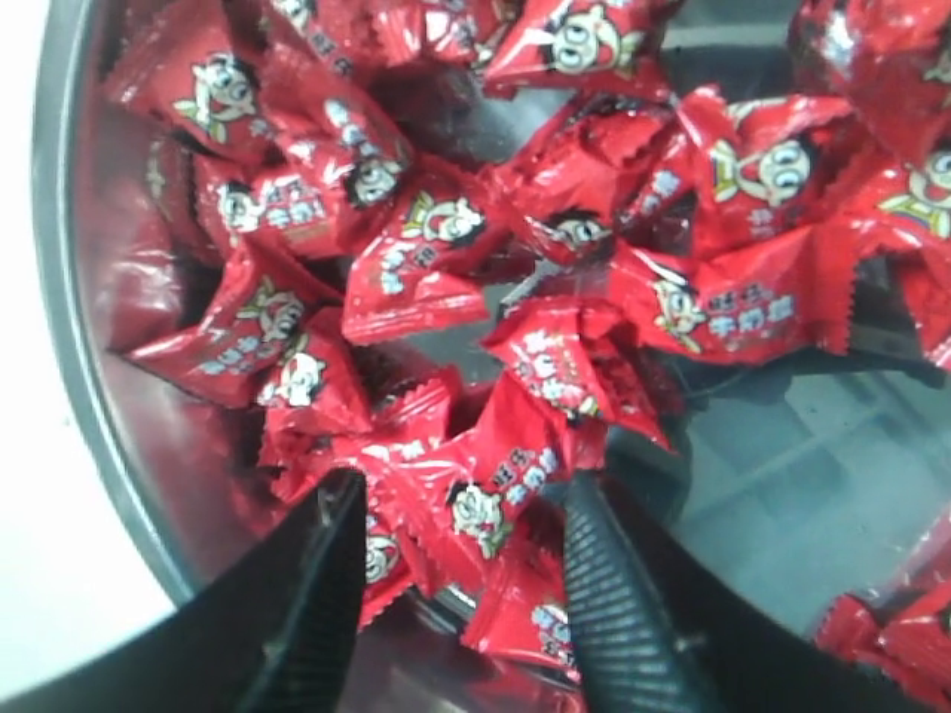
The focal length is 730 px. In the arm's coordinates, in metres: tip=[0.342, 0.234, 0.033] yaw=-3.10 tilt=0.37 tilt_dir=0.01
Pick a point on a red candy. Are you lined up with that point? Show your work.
Red candy: at (483, 498)
Going straight down, the gripper lands at: (514, 452)
Error right in the picture ≈ -0.004 m
Error up in the picture ≈ -0.009 m
Picture right, in the arm's axes = (cos(yaw), sin(yaw)) = (cos(-3.10), sin(-3.10)) = (-0.999, -0.042)
Picture up, in the arm's axes = (-sin(yaw), cos(yaw)) = (0.042, -0.999)
Move = error right · picture right + error up · picture up = -0.004 · (-0.999, -0.042) + (-0.009) · (0.042, -0.999) = (0.004, 0.009) m
New position = tip + move = (0.342, 0.234) + (0.004, 0.009) = (0.346, 0.243) m
Length of the move = √(0.004² + 0.009²) = 0.010 m
Lined up (within 0.02 m)? 0.010 < 0.02, so yes
